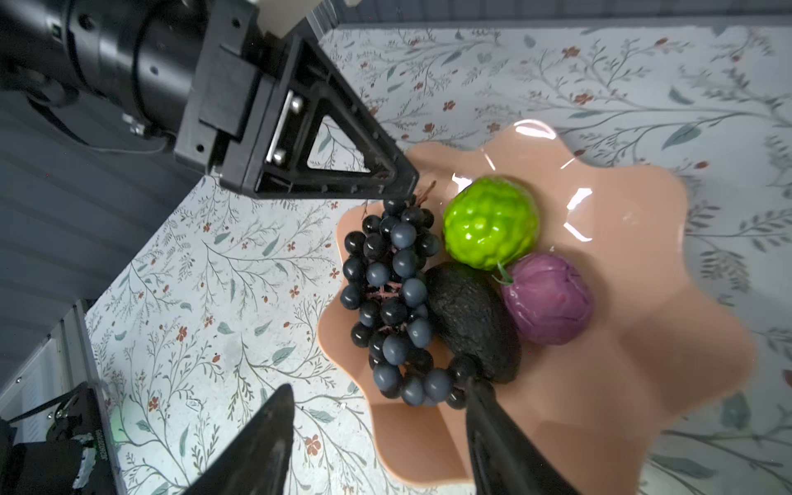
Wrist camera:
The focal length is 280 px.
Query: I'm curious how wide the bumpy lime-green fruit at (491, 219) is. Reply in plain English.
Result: About 6.6 centimeters.
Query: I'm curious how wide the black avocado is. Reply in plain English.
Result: About 4.8 centimeters.
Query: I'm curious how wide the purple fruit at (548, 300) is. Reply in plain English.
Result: About 5.0 centimeters.
